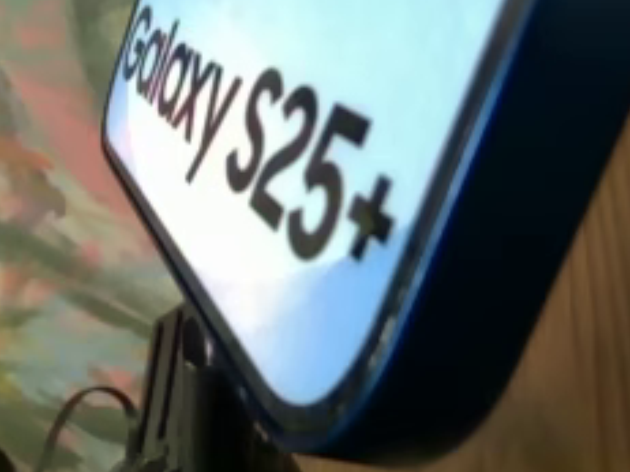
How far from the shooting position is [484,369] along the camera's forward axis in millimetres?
45

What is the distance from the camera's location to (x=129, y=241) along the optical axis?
1067 mm

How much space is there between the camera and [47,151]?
966mm

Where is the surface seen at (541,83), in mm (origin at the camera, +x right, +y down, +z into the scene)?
(10, -7, 42)

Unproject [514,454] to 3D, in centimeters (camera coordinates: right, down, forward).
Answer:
(7.0, 7.8, 33.6)

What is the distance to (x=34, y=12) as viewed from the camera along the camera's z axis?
83.1 centimetres

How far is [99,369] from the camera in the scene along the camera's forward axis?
127.6 cm

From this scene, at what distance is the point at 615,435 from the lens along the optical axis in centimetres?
31.1

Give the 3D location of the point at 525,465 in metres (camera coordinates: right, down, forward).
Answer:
(0.073, 0.081, 0.331)

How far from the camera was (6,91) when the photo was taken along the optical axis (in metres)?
0.904

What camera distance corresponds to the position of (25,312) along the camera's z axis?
1.191 metres

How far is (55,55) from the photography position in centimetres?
86.9
